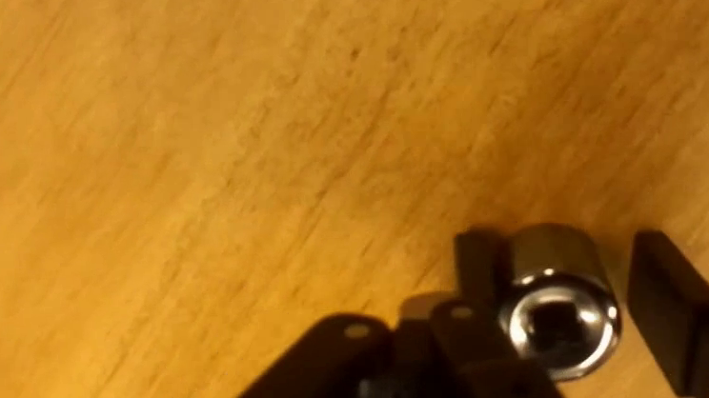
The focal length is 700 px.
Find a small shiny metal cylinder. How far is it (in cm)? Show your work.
Location: (561, 322)
Opposite edges: (527, 227), (581, 376)
Apparent size = √((581 - 527)² + (376 - 227)²) = 158 px
Actual size ≈ 3.5 cm
Depth = focal length · actual size / apparent size = 700 · 3.5 / 158 = 15.5 cm
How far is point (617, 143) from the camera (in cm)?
16.0
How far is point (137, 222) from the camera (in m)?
0.174
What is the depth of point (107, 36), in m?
0.160
